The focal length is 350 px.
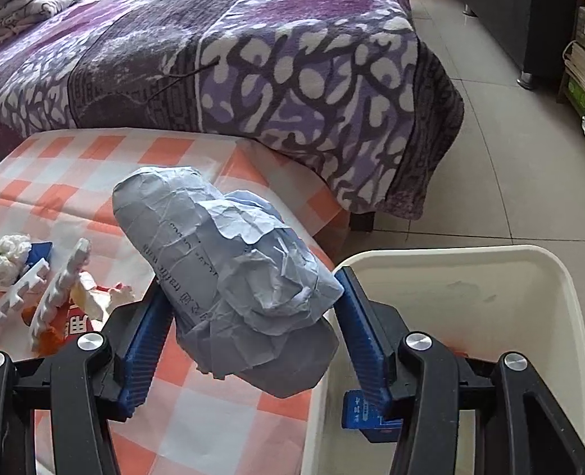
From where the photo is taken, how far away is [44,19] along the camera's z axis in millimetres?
1069

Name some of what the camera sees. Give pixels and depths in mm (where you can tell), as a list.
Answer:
- grey-blue crumpled paper ball (223, 261): 95 mm
- blue carton (361, 410)
- white bin (561, 278)
- purple patterned cover (257, 48): 380 mm

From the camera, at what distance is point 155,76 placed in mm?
417

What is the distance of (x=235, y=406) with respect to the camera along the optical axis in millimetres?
219

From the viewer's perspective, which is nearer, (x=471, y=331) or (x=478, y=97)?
(x=471, y=331)

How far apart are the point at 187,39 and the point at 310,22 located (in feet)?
0.569

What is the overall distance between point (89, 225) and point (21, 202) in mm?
154

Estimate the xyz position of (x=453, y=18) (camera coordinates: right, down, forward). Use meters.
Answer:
(0.782, -0.970, 1.243)

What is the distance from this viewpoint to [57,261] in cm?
30.7

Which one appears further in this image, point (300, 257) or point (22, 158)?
point (22, 158)

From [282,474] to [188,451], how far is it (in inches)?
2.57

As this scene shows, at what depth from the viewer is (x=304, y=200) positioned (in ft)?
1.532

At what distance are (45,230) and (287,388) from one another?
0.363 meters

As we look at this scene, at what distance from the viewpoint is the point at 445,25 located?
1191 millimetres

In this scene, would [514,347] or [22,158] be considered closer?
[514,347]

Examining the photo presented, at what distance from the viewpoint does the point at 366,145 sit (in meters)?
0.373

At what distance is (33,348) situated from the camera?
9.32 inches

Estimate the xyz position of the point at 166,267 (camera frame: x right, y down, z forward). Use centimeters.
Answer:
(-3.7, 0.9, 9.7)
